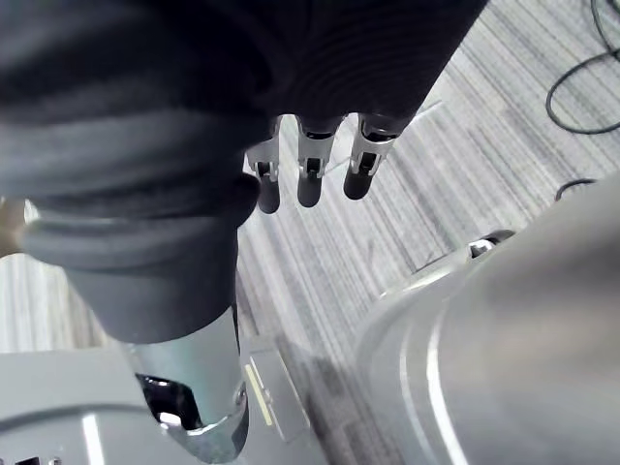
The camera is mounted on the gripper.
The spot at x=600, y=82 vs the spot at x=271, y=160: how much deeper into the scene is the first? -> Roughly 316 millimeters.
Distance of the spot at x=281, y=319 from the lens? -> Roughly 616 millimeters.
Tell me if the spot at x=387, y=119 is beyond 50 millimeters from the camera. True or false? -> True.
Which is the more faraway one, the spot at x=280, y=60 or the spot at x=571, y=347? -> The spot at x=571, y=347.
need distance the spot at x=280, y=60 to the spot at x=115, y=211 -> Roughly 38 millimeters.
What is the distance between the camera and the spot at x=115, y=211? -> Roughly 47 millimeters.
